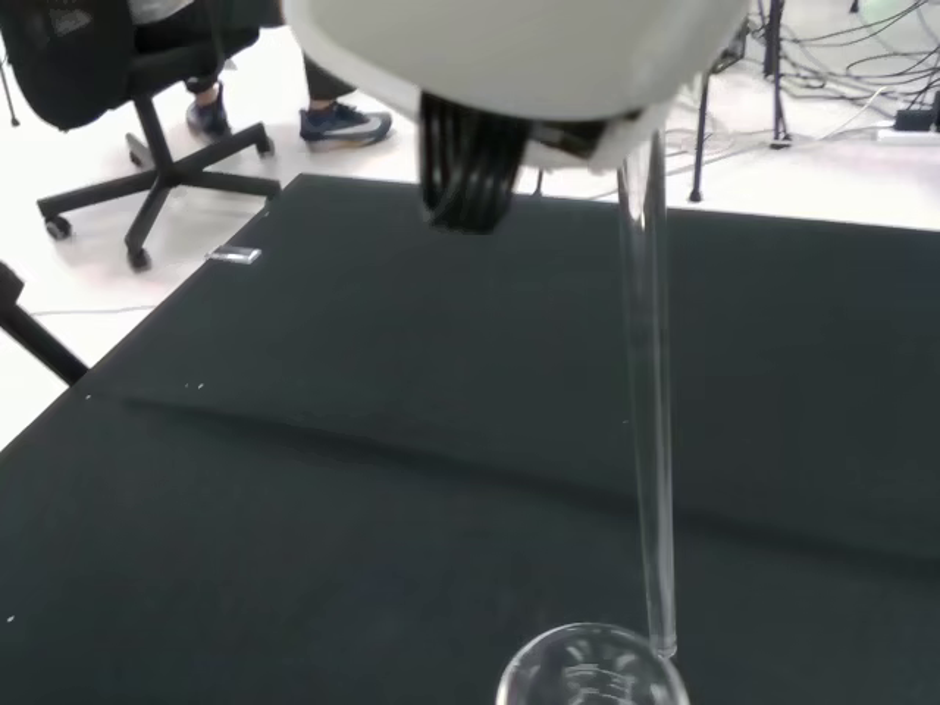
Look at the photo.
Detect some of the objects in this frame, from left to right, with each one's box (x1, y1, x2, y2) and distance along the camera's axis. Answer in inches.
- black office chair: [0, 0, 281, 272]; 72.6 in
- black office chair: [0, 261, 88, 386]; 25.8 in
- small clear plastic piece: [206, 245, 261, 264]; 30.9 in
- white power strip: [875, 128, 940, 147]; 94.9 in

